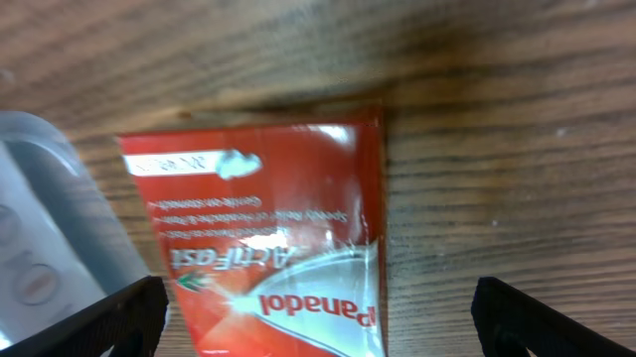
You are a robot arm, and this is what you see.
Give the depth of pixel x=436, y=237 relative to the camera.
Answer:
12.1 cm or so.
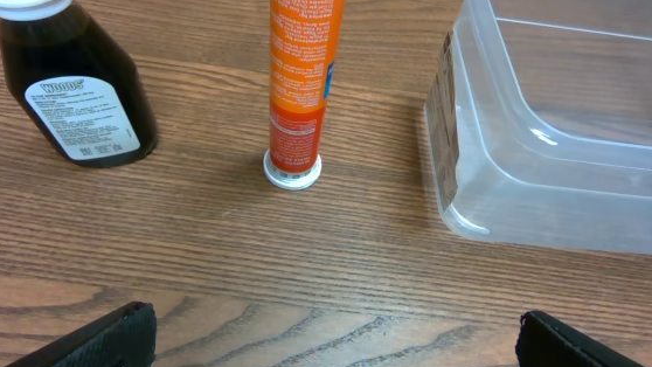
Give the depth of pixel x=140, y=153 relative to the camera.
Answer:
21.6 cm or so.
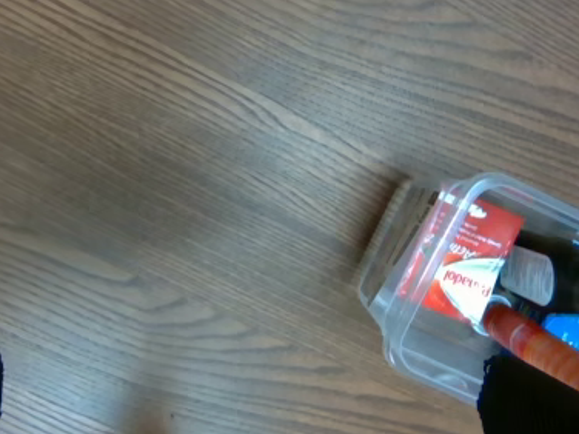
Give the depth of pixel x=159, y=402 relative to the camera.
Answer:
39.1 cm or so.
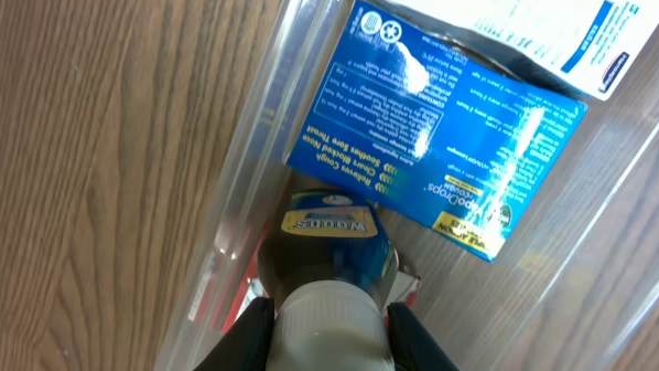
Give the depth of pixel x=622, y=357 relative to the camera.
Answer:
21.7 cm or so.
